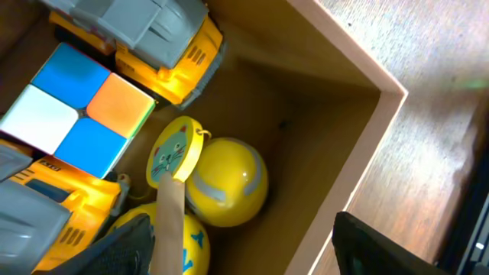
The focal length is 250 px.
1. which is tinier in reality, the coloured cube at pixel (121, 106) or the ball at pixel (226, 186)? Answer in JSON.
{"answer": "coloured cube"}
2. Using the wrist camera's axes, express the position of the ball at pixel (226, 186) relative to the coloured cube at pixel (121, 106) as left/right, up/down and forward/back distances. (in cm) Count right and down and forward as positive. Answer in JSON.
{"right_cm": 5.3, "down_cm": 4.4, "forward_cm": 1.4}
